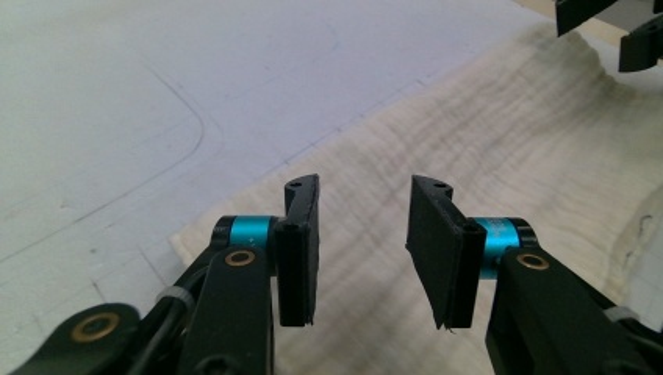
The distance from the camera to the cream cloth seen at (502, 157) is 20.0 centimetres.
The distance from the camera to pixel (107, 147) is 17.3 centimetres.
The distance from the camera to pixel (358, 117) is 20.8 centimetres.
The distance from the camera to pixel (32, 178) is 15.7 centimetres.
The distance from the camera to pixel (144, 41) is 23.3 centimetres.
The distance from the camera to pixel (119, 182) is 16.1 centimetres.
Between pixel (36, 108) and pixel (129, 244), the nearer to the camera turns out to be pixel (129, 244).
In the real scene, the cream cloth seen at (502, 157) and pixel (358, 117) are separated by 8.8 centimetres, point to point.
